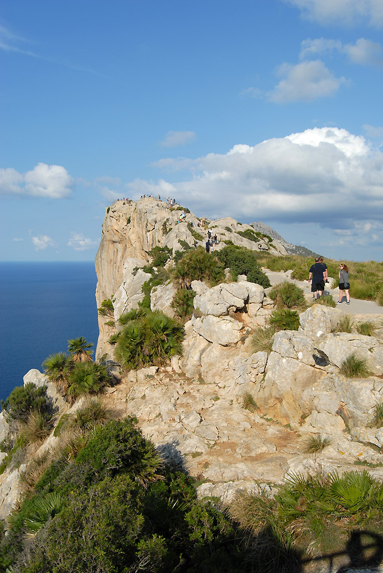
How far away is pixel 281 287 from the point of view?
14.2 m

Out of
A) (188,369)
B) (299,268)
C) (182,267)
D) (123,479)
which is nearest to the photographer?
(123,479)

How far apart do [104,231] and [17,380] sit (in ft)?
85.4

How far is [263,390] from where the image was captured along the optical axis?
10.0m

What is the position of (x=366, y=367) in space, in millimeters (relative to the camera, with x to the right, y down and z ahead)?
(4277, 1988, 8148)

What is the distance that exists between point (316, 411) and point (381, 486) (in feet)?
11.9

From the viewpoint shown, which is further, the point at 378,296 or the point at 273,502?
the point at 378,296

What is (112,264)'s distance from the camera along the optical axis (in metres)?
37.7

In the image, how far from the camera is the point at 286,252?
38719mm

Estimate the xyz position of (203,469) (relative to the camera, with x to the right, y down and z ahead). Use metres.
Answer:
(0.28, 4.14, 7.54)

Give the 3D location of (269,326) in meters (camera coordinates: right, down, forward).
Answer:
(2.84, 1.45, 12.11)

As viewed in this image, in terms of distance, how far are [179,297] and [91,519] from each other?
1135 cm

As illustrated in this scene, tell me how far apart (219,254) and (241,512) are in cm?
1374

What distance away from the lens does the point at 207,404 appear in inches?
419

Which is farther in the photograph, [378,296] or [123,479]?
[378,296]

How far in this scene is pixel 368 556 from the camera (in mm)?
4410

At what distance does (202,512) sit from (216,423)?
4.24m

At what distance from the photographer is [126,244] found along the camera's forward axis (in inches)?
1393

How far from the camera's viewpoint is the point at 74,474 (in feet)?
19.6

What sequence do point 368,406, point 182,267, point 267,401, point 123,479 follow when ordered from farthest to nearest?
point 182,267 → point 267,401 → point 368,406 → point 123,479

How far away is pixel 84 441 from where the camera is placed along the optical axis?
772 centimetres

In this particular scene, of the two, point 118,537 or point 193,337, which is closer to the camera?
point 118,537

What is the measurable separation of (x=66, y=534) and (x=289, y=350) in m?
7.37
